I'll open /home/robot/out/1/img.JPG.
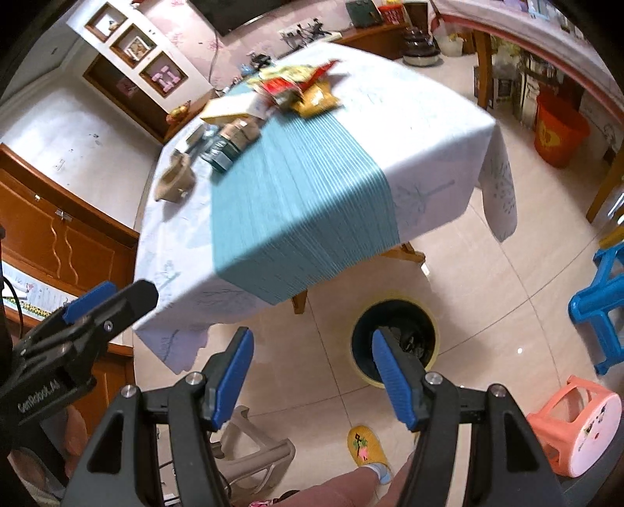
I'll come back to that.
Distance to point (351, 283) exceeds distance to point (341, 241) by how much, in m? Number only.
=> 0.590
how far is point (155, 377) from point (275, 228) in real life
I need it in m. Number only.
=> 1.528
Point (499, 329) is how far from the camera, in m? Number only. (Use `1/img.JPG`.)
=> 0.594
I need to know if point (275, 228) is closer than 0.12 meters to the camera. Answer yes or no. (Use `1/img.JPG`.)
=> no
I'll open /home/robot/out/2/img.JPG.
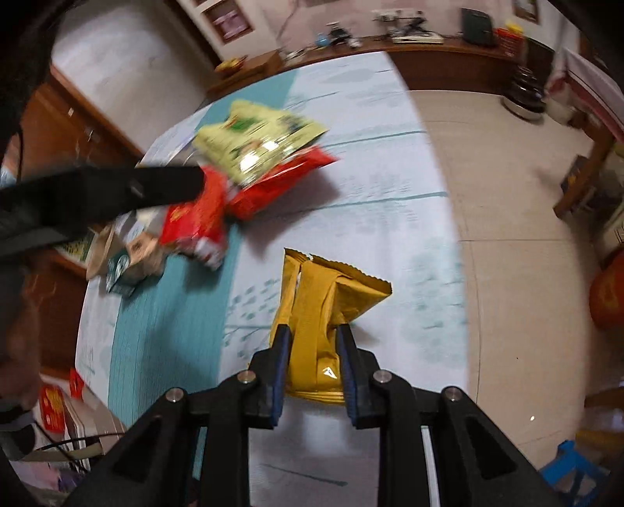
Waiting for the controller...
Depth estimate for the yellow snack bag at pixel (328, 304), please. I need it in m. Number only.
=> 0.106
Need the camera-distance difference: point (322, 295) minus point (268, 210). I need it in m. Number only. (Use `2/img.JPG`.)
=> -0.110
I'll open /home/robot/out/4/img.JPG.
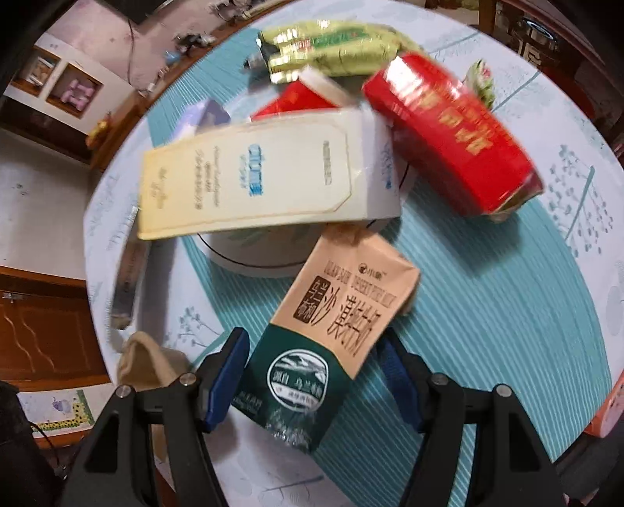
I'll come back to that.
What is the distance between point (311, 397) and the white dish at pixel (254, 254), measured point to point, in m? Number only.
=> 0.097
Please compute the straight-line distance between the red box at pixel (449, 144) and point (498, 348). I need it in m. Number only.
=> 0.111
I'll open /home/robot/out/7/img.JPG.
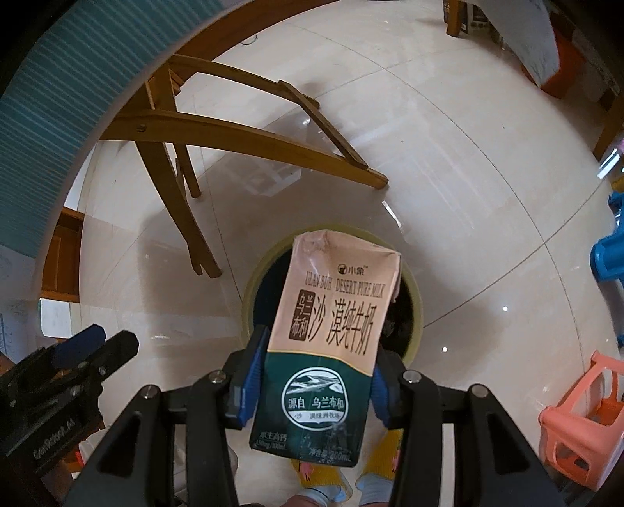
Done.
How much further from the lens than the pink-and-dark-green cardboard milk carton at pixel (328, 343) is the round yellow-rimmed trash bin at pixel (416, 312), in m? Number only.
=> 0.157
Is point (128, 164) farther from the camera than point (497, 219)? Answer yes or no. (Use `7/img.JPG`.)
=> yes
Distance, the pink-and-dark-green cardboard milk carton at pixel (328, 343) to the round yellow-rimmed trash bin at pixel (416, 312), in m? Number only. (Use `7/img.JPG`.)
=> 0.193
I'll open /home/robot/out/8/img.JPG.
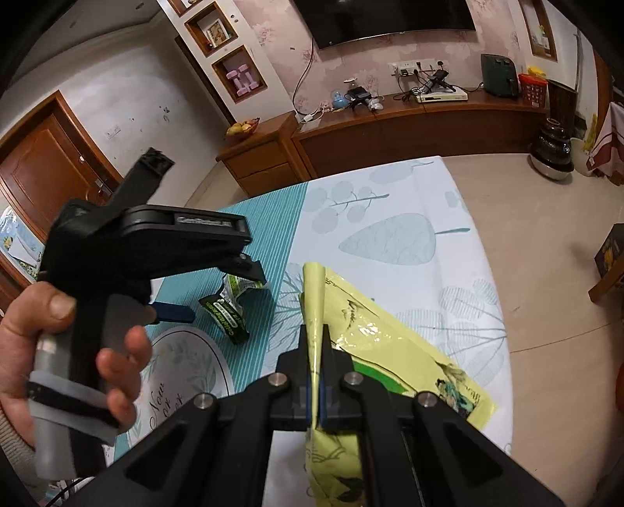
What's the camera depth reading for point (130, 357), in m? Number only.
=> 0.079
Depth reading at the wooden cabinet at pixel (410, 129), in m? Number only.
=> 1.102
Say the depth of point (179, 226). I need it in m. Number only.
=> 0.101
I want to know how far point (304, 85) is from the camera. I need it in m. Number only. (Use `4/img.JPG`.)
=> 0.108
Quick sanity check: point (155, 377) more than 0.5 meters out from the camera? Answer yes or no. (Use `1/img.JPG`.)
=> yes
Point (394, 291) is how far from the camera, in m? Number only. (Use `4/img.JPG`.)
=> 0.094
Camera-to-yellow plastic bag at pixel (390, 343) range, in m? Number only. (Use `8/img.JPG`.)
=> 0.114
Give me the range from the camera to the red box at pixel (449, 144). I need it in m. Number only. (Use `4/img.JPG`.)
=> 0.078
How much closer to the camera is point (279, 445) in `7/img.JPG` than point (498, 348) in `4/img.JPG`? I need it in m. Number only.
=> 0.027
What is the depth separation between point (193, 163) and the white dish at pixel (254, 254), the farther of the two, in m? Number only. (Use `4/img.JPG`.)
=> 0.061
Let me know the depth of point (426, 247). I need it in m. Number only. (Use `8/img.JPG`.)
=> 0.178
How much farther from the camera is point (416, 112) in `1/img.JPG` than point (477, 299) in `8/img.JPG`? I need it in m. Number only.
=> 0.101
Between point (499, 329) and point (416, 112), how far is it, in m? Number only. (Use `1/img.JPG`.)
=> 0.724
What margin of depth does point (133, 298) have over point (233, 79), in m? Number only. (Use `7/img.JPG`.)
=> 0.359
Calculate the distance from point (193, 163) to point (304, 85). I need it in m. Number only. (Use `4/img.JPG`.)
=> 0.077
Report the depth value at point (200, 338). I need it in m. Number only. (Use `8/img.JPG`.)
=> 0.218
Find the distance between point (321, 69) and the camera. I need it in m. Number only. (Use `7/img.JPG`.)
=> 0.681
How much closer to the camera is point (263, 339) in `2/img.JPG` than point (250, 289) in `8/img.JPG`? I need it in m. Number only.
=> 0.055
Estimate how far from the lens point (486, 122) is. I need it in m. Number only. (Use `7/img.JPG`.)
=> 0.451
